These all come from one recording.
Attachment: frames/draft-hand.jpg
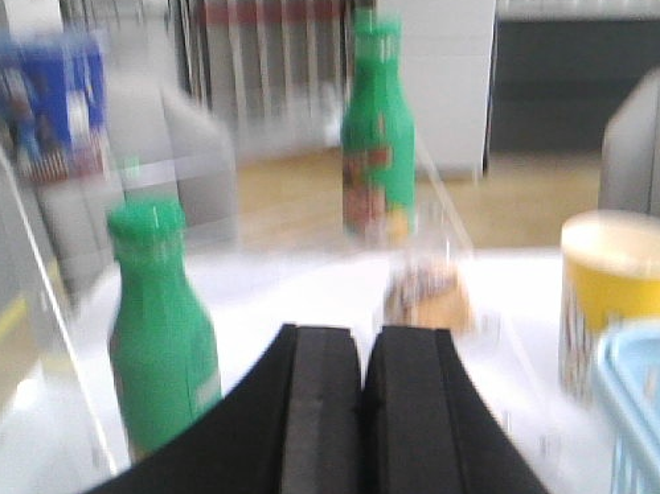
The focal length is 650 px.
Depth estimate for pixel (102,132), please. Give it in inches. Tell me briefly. The distance from the camera to pixel (102,132) is 19.4in.
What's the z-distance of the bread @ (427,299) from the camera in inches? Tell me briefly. The range from the camera to the bread @ (427,299) is 21.7in.
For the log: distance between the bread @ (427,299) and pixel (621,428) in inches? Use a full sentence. Taking depth into account, the bread @ (427,299) and pixel (621,428) are 7.9in apart.
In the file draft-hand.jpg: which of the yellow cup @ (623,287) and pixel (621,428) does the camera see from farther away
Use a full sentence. Of the yellow cup @ (623,287) and pixel (621,428), the more remote from the camera is the yellow cup @ (623,287).
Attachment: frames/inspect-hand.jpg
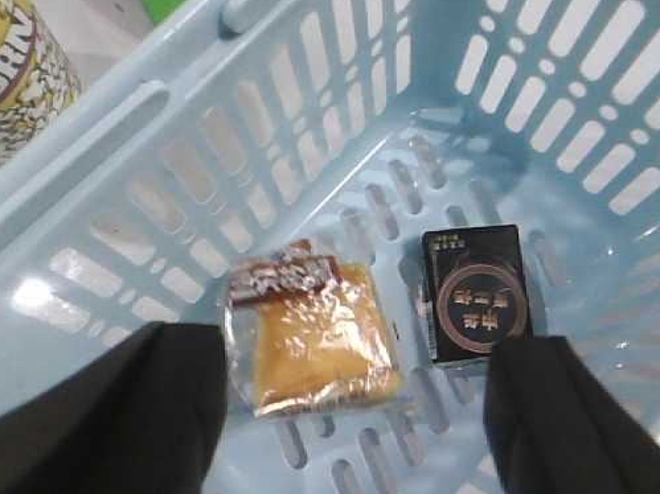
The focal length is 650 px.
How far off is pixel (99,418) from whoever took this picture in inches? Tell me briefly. In this image, the depth of pixel (99,418) is roughly 3.4in.
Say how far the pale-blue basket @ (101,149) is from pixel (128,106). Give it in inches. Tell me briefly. Going straight from the pale-blue basket @ (101,149) to pixel (128,106) covers 0.7in.
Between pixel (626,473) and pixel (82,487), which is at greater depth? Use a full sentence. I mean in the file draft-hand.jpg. Of pixel (626,473) and pixel (82,487), the more remote from the camera is pixel (82,487).
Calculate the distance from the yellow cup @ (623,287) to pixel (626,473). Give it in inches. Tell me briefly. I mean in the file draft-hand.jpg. The distance from the yellow cup @ (623,287) to pixel (626,473) is 7.6in.
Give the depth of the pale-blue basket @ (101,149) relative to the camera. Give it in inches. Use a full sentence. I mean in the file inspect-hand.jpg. The z-distance from the camera to the pale-blue basket @ (101,149) is 9.1in.
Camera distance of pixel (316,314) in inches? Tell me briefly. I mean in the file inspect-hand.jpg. The camera's distance to pixel (316,314) comes out to 12.9in.
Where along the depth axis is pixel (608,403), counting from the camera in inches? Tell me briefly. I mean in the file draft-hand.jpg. The z-distance from the camera to pixel (608,403) is 15.8in.
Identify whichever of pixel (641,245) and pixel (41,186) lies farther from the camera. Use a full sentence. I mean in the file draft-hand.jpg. Of the two, pixel (641,245) and pixel (41,186), the farther is pixel (641,245).
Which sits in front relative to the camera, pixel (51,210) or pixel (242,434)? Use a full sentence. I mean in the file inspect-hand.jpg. Measured from the camera, the closer of pixel (51,210) and pixel (242,434) is pixel (51,210).
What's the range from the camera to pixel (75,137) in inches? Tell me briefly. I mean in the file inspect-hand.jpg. Looking through the camera, pixel (75,137) is about 8.8in away.
